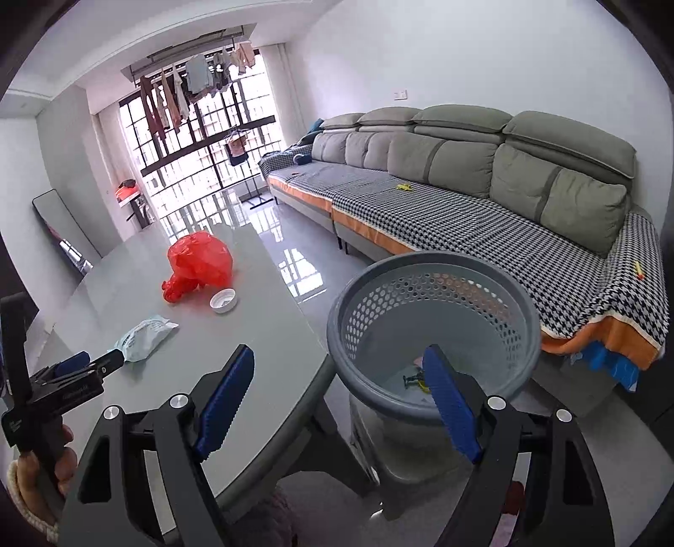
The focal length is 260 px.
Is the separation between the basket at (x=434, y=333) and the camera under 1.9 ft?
Yes.
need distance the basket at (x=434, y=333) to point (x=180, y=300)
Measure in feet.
Just about 1.5 ft.
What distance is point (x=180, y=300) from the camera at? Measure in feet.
1.2 ft or so.
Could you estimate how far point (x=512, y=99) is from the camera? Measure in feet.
The camera is 3.1 ft from point (x=512, y=99).
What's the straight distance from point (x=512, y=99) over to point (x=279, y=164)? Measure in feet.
It comes to 8.0 ft.
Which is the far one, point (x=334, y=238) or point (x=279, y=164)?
Point (x=279, y=164), by depth.
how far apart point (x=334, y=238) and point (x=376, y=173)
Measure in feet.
That's roughly 2.0 ft.
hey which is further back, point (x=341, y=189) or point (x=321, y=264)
That's point (x=321, y=264).
